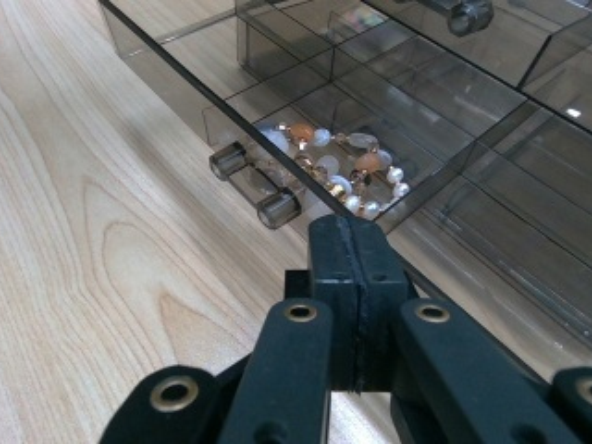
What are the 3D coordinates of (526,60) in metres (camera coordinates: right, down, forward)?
(0.071, -0.050, 0.121)

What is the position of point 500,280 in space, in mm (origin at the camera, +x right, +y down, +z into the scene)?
(87, 25, 168)

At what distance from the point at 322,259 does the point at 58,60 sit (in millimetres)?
238

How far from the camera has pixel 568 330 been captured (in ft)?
0.509

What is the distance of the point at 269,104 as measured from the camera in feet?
0.750

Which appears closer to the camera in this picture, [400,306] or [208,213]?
[400,306]

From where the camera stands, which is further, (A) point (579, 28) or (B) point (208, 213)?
(B) point (208, 213)

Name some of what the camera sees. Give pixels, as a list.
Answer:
- bead bracelet [337,171]

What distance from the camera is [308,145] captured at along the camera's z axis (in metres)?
0.210

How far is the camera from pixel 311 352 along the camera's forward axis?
60 millimetres

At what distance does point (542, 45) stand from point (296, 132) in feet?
0.401

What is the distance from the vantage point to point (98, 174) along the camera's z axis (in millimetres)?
187

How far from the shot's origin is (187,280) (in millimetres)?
158

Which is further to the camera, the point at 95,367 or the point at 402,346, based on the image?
the point at 95,367

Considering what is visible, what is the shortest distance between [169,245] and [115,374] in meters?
0.053

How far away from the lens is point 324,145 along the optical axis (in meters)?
0.211

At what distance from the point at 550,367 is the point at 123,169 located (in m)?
0.198

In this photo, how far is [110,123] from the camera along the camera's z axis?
0.209m
